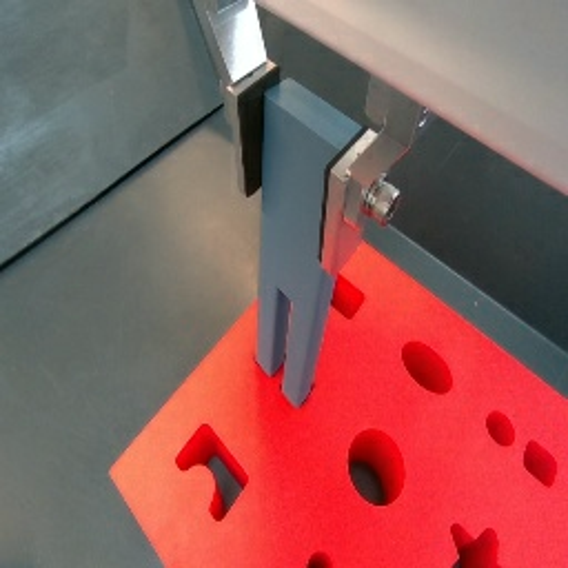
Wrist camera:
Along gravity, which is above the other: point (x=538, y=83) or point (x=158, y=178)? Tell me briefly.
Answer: Point (x=538, y=83) is higher.
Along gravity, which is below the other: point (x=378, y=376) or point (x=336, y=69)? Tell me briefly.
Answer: Point (x=378, y=376) is lower.
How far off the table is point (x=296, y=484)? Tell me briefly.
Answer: It's 5.0cm up.
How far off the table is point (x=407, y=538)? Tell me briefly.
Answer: Its height is 4.9cm.
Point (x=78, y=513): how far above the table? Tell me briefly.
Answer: Its height is 0.0cm.
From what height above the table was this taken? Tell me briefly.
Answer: It's 26.9cm up.
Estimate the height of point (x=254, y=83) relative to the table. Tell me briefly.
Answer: It's 20.4cm up.
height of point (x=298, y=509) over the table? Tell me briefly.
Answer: It's 5.0cm up.
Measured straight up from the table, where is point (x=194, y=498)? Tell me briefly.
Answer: It's 5.0cm up.
